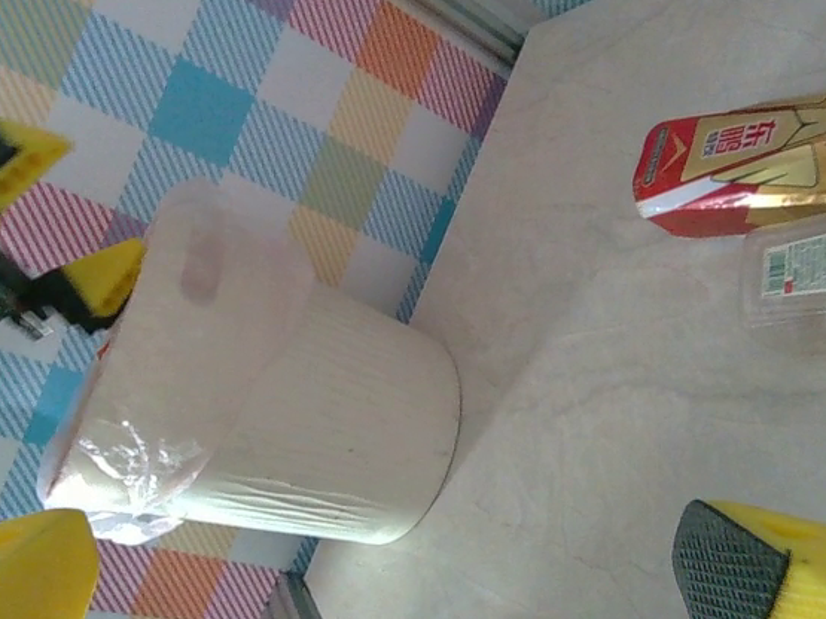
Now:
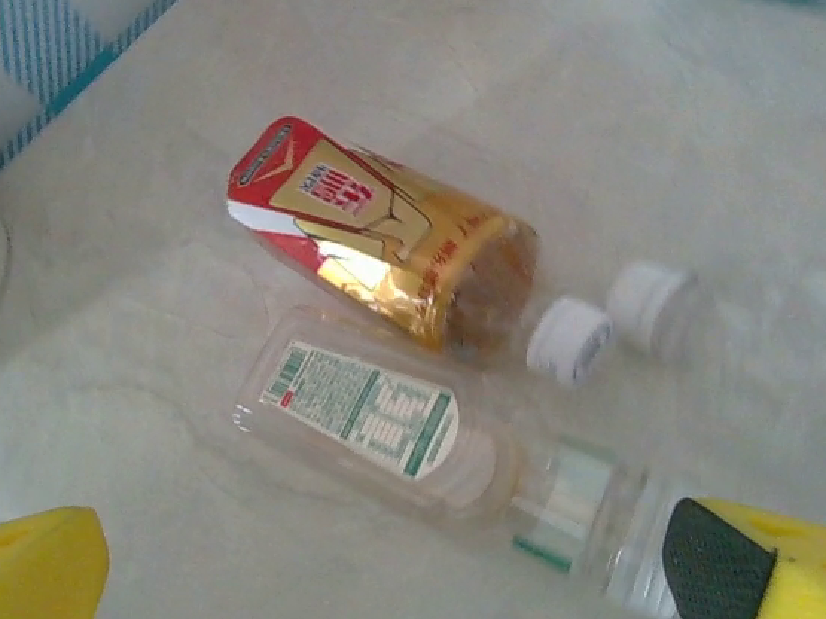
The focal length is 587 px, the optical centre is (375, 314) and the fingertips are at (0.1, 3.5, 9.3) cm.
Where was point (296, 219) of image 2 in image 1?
[713, 176]
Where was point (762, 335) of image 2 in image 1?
out of view
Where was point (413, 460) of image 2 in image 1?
out of view
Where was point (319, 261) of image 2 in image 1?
[749, 196]
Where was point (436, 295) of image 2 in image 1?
out of view
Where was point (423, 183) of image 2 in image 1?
[816, 92]
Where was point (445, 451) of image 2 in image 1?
out of view
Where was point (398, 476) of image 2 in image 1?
out of view
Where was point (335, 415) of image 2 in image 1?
out of view
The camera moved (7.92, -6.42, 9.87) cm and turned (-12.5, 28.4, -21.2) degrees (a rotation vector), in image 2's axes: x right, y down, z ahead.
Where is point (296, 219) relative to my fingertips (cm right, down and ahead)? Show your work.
In image 1: (713, 176)
Lens distortion: small
Without the rotation = (713, 176) rotated by (12.5, -28.4, 21.2) degrees = (449, 137)
Disparity in x = 449 - 296 = 153 px
Pixels from centre = 449 - 375 = 74 px
Depth = (focal length * move right - pixels from centre * move ahead) / disparity = (587 * 7.92 - 74 * 9.87) / 153 = (4649.04 - 730.38) / 153 = 3918.66 / 153 = 25.6 cm
Right of the camera = (x - centre x) * depth / focal length = (296 - 375) * 25.6 / 587 = -3.4 cm
Down from the camera = (y - centre y) * depth / focal length = (219 - 314) * 25.6 / 587 = -4.1 cm
From the fingertips = (right, down, depth) - fingertips = (-3.4, -4.1, 25.6) - (0.1, 3.5, 9.3) = (-3.5, -7.6, 16.3) cm
Is that point where the fingertips would close? no
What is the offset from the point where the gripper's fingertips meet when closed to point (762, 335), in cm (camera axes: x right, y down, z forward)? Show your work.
In image 1: out of view, so can't triangulate
Depth by eye: about 21.8 cm
Right of the camera: about 14.6 cm
Down from the camera: about 0.8 cm
From the fingertips = (right, down, depth) - fingertips = (14.6, 0.8, 21.8) - (0.1, 3.5, 9.3) = (14.5, -2.7, 12.5) cm
Is that point where the fingertips would close? no
